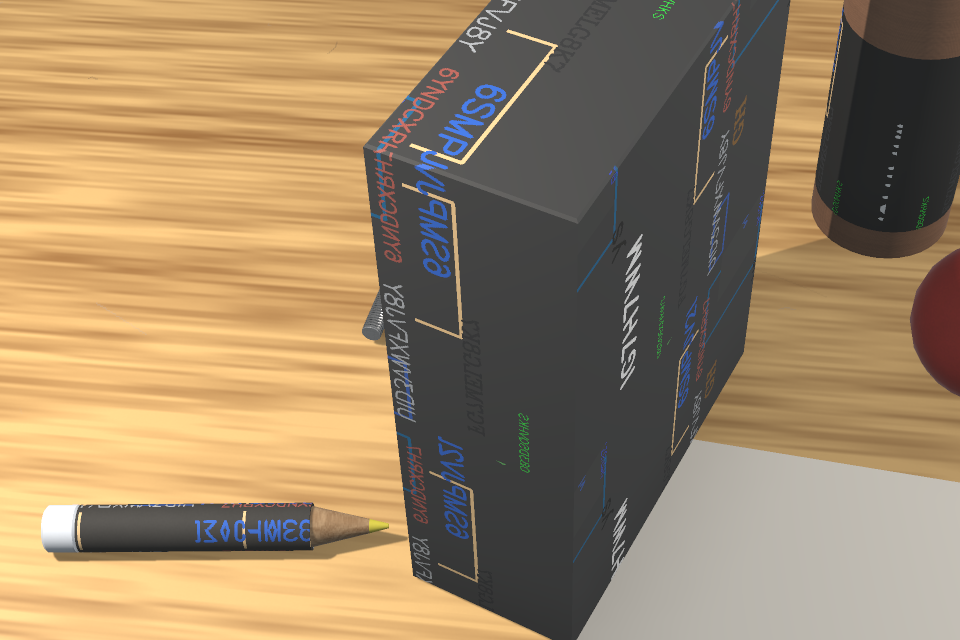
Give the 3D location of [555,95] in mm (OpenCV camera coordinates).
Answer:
(20, -59, 424)

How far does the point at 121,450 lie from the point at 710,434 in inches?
8.63

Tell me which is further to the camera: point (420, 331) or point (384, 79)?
point (384, 79)

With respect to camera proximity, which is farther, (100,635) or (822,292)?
(822,292)

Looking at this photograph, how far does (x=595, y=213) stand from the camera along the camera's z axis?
403 mm

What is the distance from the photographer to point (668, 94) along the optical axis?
0.424m

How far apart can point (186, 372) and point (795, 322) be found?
0.782ft

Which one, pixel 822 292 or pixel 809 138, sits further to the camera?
pixel 809 138

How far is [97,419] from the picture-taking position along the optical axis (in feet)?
2.022

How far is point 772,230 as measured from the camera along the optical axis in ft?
2.202

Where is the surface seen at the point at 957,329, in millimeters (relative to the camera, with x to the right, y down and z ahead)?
(169, 3, 574)

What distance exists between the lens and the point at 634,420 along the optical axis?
510mm

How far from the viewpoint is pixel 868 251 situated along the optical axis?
0.657 meters

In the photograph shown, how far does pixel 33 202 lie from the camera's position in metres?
0.697

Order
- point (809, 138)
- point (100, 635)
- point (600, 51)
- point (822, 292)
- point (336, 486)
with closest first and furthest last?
point (600, 51) < point (100, 635) < point (336, 486) < point (822, 292) < point (809, 138)

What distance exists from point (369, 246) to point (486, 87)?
25.2 cm

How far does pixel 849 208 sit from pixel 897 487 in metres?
0.123

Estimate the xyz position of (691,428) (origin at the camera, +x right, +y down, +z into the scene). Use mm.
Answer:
(77, 39, 589)

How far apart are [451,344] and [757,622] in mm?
166

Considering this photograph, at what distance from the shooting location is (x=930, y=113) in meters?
0.601

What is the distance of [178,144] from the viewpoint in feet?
2.360

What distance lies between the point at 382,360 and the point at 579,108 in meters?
0.231

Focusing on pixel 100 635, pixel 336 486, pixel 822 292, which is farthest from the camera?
pixel 822 292
